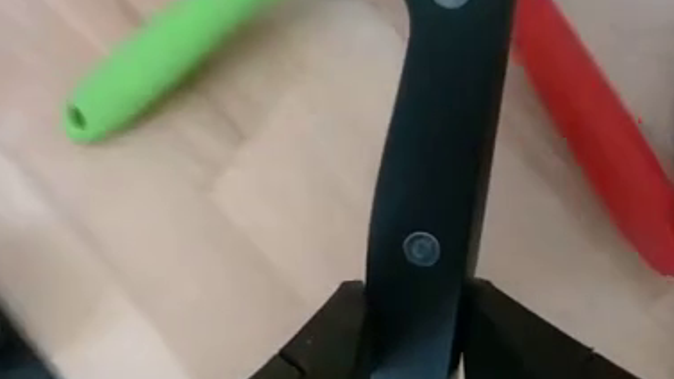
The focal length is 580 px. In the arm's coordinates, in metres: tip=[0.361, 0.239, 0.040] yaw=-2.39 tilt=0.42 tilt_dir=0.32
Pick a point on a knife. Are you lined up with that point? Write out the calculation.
Knife: pixel (428, 185)
Where the gripper would land: (410, 302)
Gap right in the image ≈ 0.007 m
Gap up in the image ≈ 0.025 m
Image right, in the arm's axes = (cos(yaw), sin(yaw)) = (cos(-2.39), sin(-2.39)) = (-0.731, -0.683)
Image up, in the arm's axes = (-sin(yaw), cos(yaw)) = (0.683, -0.731)
Move = gap right × image right + gap up × image up = 0.007 × (-0.731, -0.683) + 0.025 × (0.683, -0.731) = (0.012, -0.023) m
Goal = tip + move = (0.361, 0.239) + (0.012, -0.023) = (0.373, 0.216) m
Length of the move = √(0.012² + (-0.023)²) = 0.026 m
Lined up (within 0.02 m)? 0.026 ≥ 0.02, so no
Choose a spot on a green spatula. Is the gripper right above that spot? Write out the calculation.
Green spatula: pixel (219, 6)
Where the gripper would land: (410, 302)
Gap right in the image ≈ -0.061 m
Gap up in the image ≈ 0.061 m
Image right, in the arm's axes = (cos(yaw), sin(yaw)) = (cos(-2.39), sin(-2.39)) = (-0.731, -0.683)
Image up, in the arm's axes = (-sin(yaw), cos(yaw)) = (0.683, -0.731)
Move = gap right × image right + gap up × image up = -0.061 × (-0.731, -0.683) + 0.061 × (0.683, -0.731) = (0.086, -0.003) m
Goal = tip + move = (0.361, 0.239) + (0.086, -0.003) = (0.447, 0.236) m
Length of the move = √(0.086² + (-0.003)²) = 0.086 m
Lined up (within 0.02 m)? 0.086 ≥ 0.02, so no
